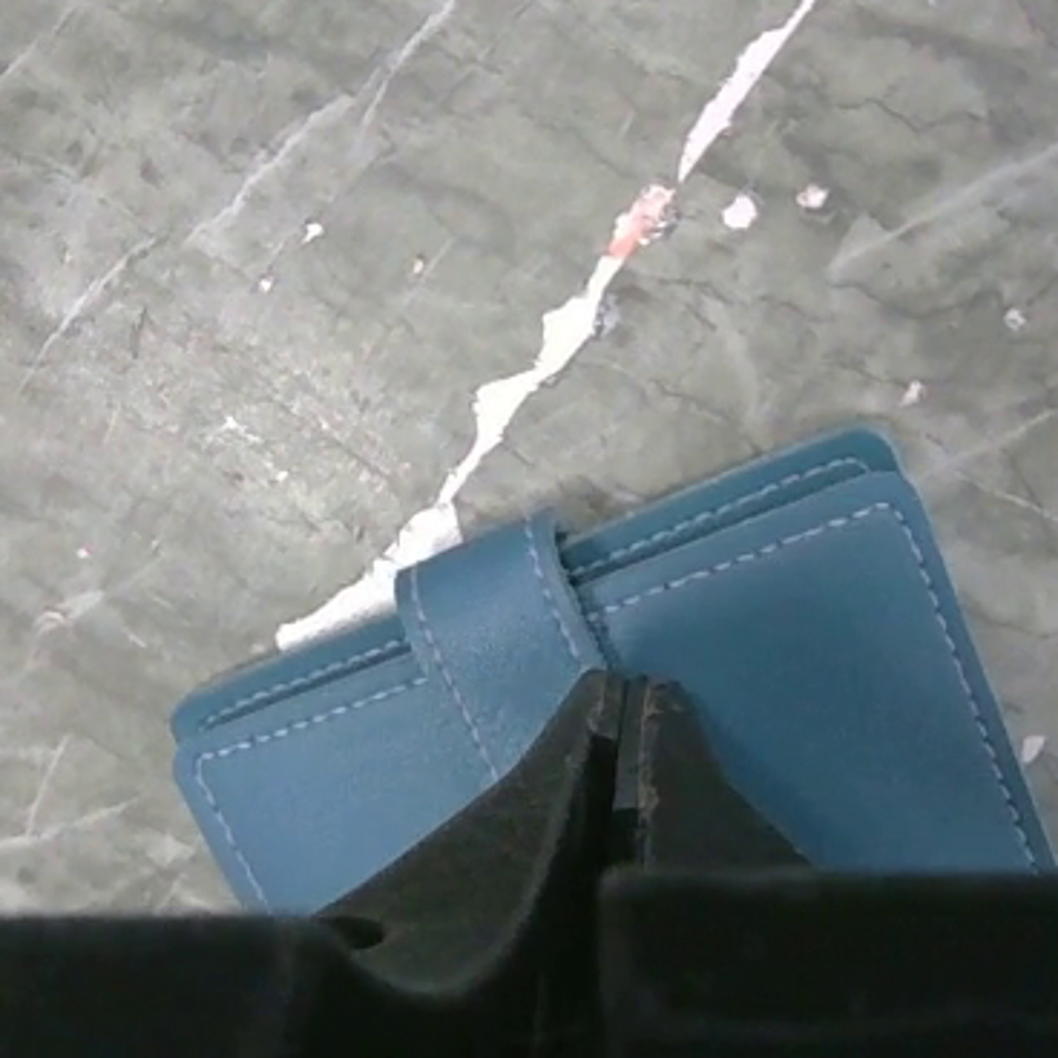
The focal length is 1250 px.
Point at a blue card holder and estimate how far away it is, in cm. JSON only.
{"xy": [763, 590], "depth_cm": 15.7}
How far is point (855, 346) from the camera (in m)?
0.155
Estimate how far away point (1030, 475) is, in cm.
15.9
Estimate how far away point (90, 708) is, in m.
0.175
